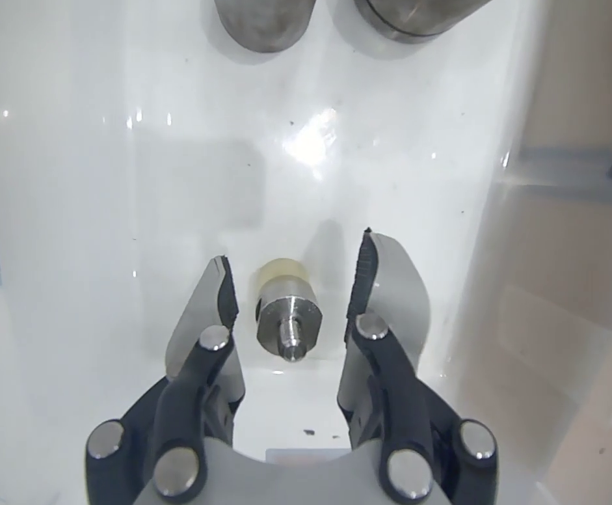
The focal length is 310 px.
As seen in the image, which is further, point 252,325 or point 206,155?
point 252,325

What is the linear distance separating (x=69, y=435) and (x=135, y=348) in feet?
0.246

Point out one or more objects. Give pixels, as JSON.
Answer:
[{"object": "cream-coloured cap", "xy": [281, 268]}]

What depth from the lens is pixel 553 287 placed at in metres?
0.121

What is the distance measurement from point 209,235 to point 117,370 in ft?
0.293

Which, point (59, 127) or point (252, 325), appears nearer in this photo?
point (59, 127)

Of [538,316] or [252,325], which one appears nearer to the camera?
[538,316]

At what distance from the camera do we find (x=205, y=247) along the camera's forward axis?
147 millimetres

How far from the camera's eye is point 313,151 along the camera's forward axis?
0.140 metres

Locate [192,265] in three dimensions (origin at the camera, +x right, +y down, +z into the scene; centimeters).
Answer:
(-5.5, 0.6, 14.9)

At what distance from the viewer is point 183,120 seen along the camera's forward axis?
131 millimetres

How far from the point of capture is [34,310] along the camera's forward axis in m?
0.145

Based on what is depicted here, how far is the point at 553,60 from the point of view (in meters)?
0.127

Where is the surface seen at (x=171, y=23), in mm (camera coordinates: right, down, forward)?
(-54, -90, 120)

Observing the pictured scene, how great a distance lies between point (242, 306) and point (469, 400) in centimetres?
13.5

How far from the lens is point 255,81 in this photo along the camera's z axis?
13.0cm

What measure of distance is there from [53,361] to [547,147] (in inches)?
10.14

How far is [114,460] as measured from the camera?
0.063 m
